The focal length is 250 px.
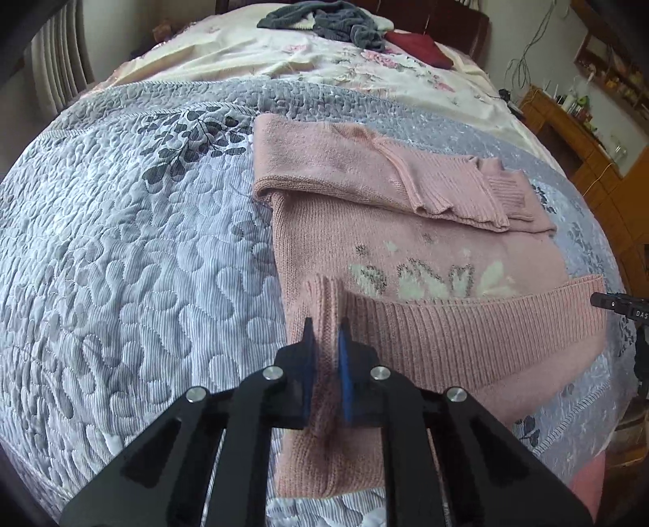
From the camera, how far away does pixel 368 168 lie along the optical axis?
0.285m

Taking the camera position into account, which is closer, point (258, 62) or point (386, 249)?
point (386, 249)

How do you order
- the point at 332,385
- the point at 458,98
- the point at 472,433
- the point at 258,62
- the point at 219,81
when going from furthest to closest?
the point at 458,98 > the point at 258,62 > the point at 219,81 > the point at 332,385 > the point at 472,433

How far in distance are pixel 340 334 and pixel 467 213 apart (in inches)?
9.68

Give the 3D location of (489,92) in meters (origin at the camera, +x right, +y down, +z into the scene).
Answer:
(0.850, -0.908, 0.843)

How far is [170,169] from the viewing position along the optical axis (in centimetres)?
21.9

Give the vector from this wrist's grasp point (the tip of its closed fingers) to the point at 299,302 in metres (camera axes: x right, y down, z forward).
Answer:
(-0.018, -0.010, 0.040)

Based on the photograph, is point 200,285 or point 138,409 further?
point 200,285

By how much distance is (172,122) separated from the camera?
25.3 centimetres

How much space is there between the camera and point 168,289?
155 millimetres

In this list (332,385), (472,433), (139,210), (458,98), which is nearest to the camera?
(472,433)

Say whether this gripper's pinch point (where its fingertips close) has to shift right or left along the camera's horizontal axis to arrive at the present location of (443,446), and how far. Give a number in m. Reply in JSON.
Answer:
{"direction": "right", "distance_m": 0.035}

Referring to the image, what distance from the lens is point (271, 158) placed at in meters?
0.233

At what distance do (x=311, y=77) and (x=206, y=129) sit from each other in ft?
0.968

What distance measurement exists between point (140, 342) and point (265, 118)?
0.944ft

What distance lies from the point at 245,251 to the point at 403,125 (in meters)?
0.421

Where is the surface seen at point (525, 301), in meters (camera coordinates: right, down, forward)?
(0.225, 0.039, 0.212)

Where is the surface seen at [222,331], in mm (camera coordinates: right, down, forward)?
(-68, 43, 151)

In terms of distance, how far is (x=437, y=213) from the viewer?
0.249 m

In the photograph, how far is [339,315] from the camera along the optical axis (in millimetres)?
117

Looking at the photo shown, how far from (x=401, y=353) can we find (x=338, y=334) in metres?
0.065

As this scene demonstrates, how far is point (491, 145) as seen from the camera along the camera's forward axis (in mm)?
440

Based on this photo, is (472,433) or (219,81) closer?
(472,433)

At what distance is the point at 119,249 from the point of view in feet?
0.508

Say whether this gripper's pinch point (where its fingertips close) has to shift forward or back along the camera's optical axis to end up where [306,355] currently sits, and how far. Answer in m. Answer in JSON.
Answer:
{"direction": "back", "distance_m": 0.039}

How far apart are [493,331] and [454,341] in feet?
0.184

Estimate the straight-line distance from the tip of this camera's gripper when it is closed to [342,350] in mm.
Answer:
32
